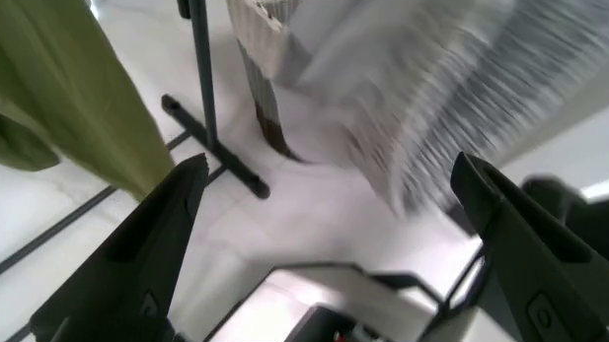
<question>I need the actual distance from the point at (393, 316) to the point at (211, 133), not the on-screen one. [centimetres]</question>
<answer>Roughly 57.0 cm.</answer>
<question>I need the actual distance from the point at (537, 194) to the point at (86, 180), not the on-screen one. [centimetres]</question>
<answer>Roughly 91.6 cm.</answer>
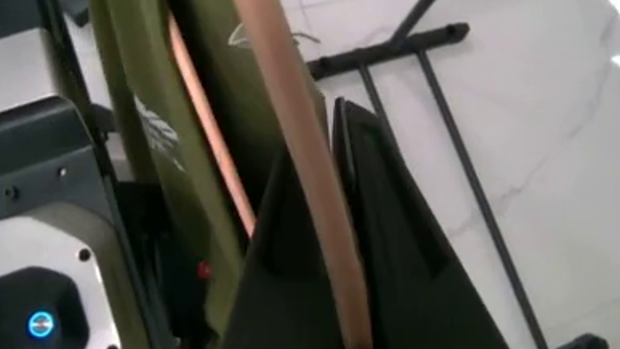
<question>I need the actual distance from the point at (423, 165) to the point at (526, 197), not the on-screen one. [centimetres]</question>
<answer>Roughly 23.9 cm.</answer>
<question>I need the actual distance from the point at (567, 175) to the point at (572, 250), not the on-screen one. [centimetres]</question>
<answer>Roughly 16.4 cm.</answer>
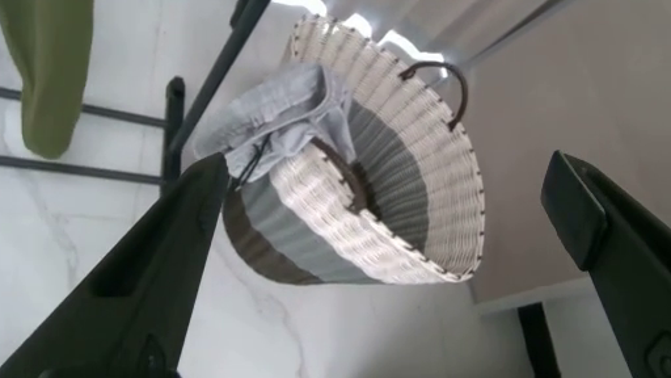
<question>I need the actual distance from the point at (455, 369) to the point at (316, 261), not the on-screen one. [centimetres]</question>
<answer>Roughly 64.5 cm.</answer>
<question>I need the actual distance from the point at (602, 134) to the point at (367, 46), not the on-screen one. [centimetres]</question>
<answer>Roughly 73.9 cm.</answer>
